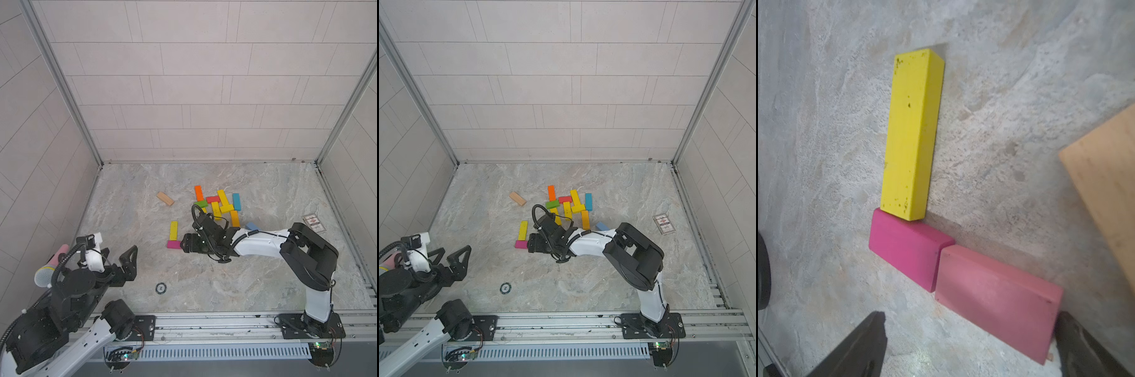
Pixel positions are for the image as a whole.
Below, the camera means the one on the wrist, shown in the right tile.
If the gripper moves 30 mm in the direction it points, is it still short of the yellow bar at [910, 137], or not? (Y/N)
Y.
What's the distance to the pink block at [998, 304] from the camera position in mm? A rough figure will do.
98
lateral offset of the magenta block at [903, 249] from the gripper fingers in mm? A rough figure will do.
left 40
What's the sideways correction so the jaws line up with the pink block at [998, 304] in mm? A rough figure will do.
right 13
What's the z-distance of the magenta block at [903, 249] from the camera in mm? A rough figure will do.
131
To grab the yellow bar at [910, 137], do I steer left or right?
left
The yellow bar at [910, 137]: does the gripper go up or down in its camera picture to point straight at it?
up
